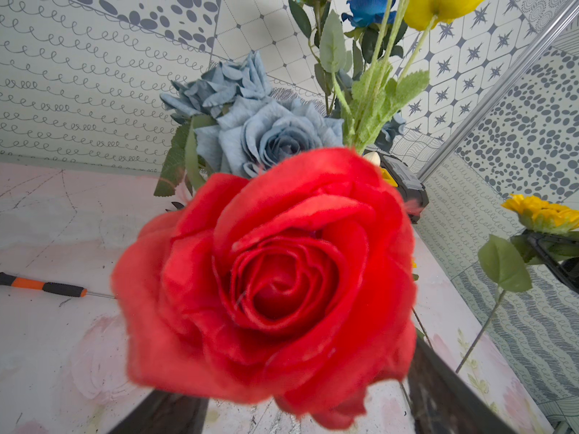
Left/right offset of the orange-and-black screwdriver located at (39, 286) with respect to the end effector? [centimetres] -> For the orange-and-black screwdriver located at (39, 286): 36.4 centimetres left.
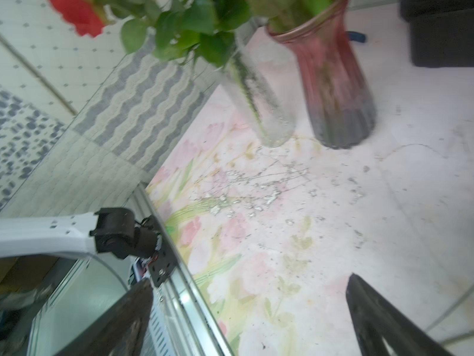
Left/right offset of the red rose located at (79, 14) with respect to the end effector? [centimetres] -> For the red rose located at (79, 14): 21.3 centimetres left.
